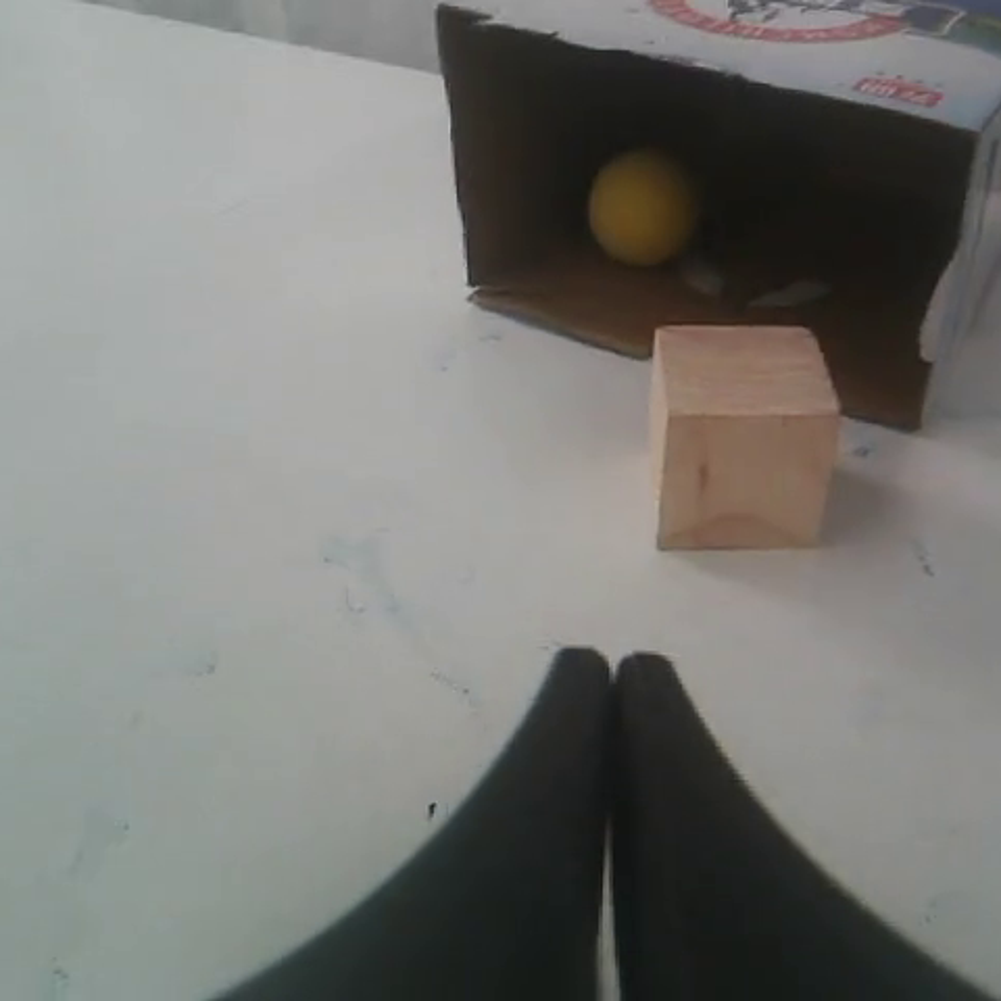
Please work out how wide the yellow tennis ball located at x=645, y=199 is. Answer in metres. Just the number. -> 0.057
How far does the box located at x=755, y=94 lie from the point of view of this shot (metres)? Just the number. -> 0.397
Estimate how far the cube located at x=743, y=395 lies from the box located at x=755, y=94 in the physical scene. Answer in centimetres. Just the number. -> 12.6
